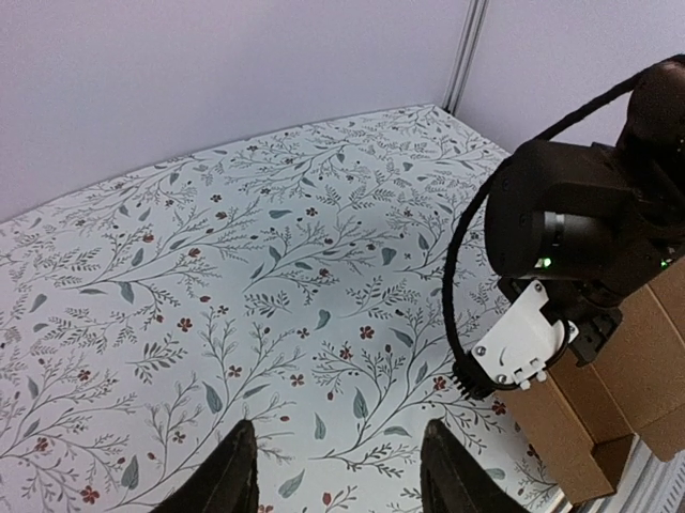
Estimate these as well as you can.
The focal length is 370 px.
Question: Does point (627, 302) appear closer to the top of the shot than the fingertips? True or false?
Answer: True.

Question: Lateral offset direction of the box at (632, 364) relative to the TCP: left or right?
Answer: Hmm, right.

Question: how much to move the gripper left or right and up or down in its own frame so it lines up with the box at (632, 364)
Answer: It's 27.2 cm to the right and 11.6 cm down.

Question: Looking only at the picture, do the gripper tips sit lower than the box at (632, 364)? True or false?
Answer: True.

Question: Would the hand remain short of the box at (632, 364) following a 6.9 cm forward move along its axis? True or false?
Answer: True.

